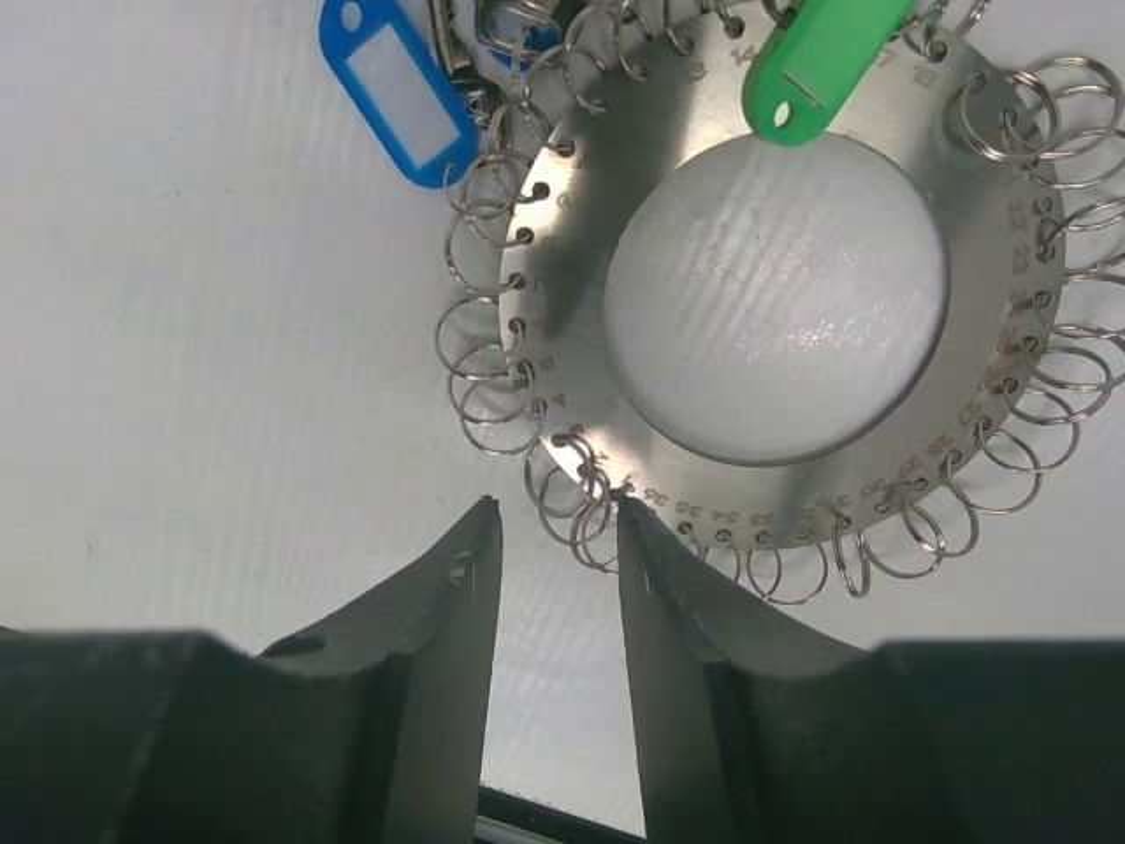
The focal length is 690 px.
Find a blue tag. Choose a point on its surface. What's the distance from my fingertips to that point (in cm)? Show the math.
Where the fingertips would meet: at (558, 512), depth: about 14.9 cm
Blue tag: at (377, 53), depth: about 15.9 cm
Forward = object depth - fingertip depth = 15.9 - 14.9 = 1.0 cm
Right of the fingertips: about -4.2 cm
Down from the fingertips: about -10.6 cm
Distance = sqrt(forward^2 + right^2 + down^2) = sqrt(1.0^2 + (-4.2)^2 + (-10.6)^2) = 11.4 cm
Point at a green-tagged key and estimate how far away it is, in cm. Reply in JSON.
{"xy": [805, 71], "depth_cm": 14.4}
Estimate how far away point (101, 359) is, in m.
0.19
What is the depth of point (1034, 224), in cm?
16.4
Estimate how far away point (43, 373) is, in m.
0.20
